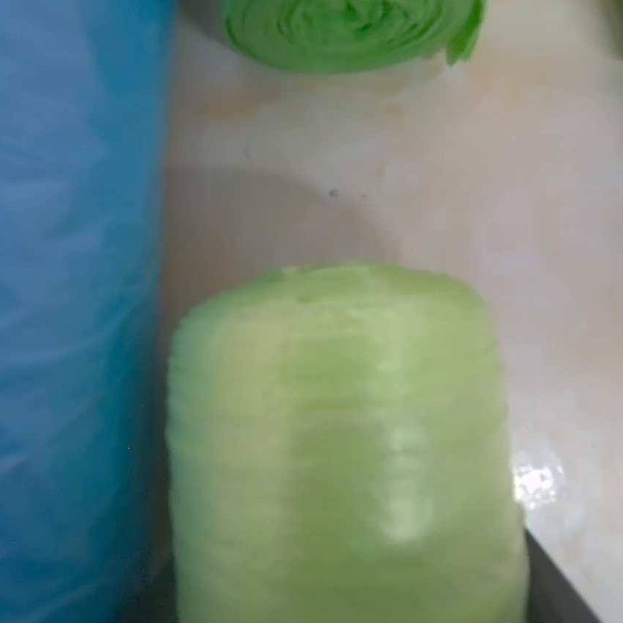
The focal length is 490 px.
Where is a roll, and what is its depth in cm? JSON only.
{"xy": [342, 479], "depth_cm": 5.5}
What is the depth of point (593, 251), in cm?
10.6
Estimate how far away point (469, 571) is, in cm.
5.9
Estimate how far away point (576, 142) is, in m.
0.105
